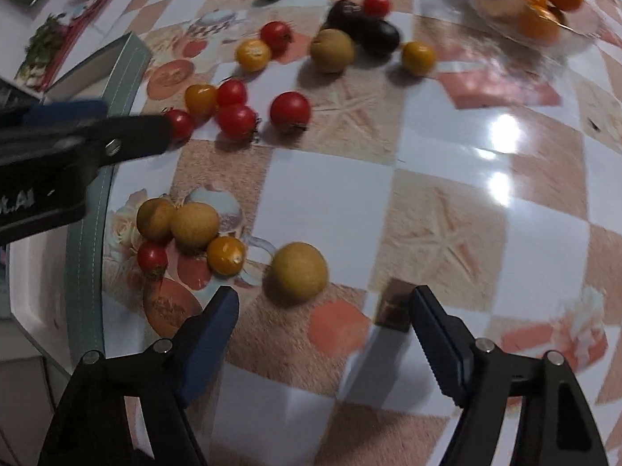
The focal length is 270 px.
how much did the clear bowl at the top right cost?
i can't tell its price from a photo.
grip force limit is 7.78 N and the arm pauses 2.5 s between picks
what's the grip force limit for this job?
the grip force limit is 7.78 N.
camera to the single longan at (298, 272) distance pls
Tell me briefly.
Roughly 112 millimetres.
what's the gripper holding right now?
nothing, it's empty
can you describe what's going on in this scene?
a robot gripper with black fingers is open over a table with a brown and white checked, starfish-patterned surface. small round brown fruits and red and orange ones that look like cherry tomatoes are scattered around, with a few dark ones near the top. there's a clear bowl with orange items at the top right and a grey-green rimmed tray on the left.
